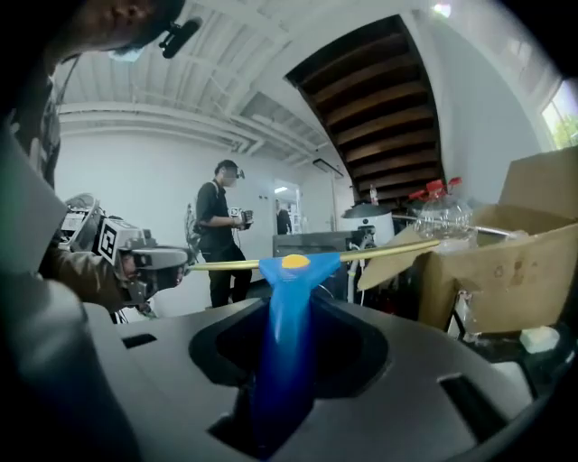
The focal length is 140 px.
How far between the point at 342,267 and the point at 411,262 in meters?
0.31

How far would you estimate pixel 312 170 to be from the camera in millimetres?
2885

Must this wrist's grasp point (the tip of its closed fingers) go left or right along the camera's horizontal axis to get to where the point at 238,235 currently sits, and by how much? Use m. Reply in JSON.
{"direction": "left", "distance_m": 0.787}

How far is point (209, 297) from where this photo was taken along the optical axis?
5.258 feet

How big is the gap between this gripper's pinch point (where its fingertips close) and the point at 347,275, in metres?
0.54

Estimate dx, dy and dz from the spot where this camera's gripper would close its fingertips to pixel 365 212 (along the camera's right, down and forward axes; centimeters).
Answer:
(69.2, -20.6, 105.4)

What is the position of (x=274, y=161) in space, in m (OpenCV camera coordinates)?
(-0.336, -1.378, 2.626)

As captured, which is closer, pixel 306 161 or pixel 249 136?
pixel 249 136

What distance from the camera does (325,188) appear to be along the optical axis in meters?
2.59

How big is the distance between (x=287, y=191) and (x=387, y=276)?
274.3cm

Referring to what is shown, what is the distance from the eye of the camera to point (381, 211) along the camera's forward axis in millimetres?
1100

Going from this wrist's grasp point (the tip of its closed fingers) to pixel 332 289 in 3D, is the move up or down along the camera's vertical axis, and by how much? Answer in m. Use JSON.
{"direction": "down", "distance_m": 0.231}

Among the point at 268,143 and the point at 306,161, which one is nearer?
the point at 268,143

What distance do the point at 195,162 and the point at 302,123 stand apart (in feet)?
5.71

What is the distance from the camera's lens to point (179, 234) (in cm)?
142.7

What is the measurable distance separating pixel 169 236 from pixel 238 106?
1.74 m

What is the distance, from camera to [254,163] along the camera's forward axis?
2.28 meters

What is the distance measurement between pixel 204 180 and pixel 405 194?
2935mm

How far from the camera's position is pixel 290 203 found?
2.91 m

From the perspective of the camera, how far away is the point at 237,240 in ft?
6.56

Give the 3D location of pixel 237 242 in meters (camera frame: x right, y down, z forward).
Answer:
(-0.802, 0.200, 2.008)

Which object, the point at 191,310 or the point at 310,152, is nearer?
the point at 191,310

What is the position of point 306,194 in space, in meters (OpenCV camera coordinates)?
(0.362, -0.784, 3.016)

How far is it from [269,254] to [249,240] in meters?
0.47

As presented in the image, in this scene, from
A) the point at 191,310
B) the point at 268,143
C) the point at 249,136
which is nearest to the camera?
the point at 191,310

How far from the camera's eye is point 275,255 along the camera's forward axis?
2.940 feet

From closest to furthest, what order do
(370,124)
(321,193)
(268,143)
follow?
1. (370,124)
2. (268,143)
3. (321,193)
